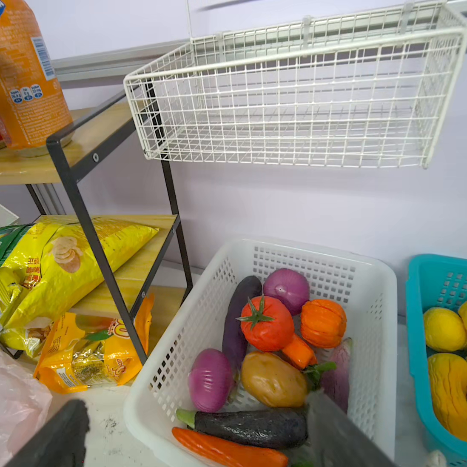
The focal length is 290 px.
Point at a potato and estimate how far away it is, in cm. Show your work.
Position in the image: (273, 380)
Edge pixels: (260, 402), (286, 362)
Apparent size = sqrt((286 - 260)^2 + (402 - 362)^2) = 48 px
Actual size: about 5.9 cm
Depth = focal length * actual size / apparent size = 290 * 5.9 / 48 = 35.6 cm
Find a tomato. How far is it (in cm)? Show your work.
Position in the image: (267, 324)
Edge pixels: (241, 327), (292, 320)
Apparent size = sqrt((292 - 241)^2 + (327 - 320)^2) = 51 px
Actual size: about 7.2 cm
Depth = focal length * actual size / apparent size = 290 * 7.2 / 51 = 40.9 cm
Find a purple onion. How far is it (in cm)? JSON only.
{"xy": [209, 380], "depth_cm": 36.9}
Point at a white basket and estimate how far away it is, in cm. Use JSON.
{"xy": [360, 283], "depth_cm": 44.5}
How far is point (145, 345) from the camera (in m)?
0.436
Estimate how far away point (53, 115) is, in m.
0.256
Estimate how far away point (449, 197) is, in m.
0.368
